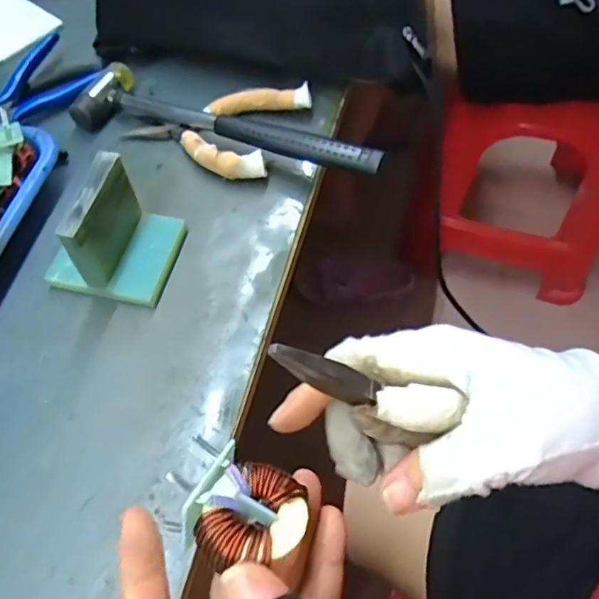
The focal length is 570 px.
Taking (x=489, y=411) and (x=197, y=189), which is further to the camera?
(x=197, y=189)

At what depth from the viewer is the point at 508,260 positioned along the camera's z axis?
3.919 feet

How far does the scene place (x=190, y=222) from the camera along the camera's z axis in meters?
0.396

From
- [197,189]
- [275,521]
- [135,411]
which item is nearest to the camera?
[275,521]

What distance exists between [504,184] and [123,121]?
4.049ft

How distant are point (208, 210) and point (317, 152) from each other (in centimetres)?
8.7

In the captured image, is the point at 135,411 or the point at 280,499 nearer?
the point at 280,499

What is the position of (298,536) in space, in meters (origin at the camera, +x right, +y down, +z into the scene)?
(-0.001, 0.083, 0.204)

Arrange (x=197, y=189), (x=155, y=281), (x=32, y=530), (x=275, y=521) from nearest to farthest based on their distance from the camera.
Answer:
(x=275, y=521)
(x=32, y=530)
(x=155, y=281)
(x=197, y=189)

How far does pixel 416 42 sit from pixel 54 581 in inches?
16.15

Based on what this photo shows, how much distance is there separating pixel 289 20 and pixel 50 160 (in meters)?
0.207

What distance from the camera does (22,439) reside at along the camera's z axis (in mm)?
312

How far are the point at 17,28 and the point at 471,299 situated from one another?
1.043 meters

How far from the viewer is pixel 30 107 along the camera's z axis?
1.456 feet

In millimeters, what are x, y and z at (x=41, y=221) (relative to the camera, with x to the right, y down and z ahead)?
(-183, -56, 392)

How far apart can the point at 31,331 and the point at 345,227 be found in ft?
3.155

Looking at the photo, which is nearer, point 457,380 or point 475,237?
point 457,380

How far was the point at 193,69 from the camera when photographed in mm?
472

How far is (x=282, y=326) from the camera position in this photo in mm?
1200

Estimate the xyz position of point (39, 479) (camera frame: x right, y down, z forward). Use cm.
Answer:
(-13.9, 9.6, 30.1)

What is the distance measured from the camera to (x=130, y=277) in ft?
1.166

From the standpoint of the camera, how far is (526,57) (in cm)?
81.9

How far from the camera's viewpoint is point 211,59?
1.522 feet
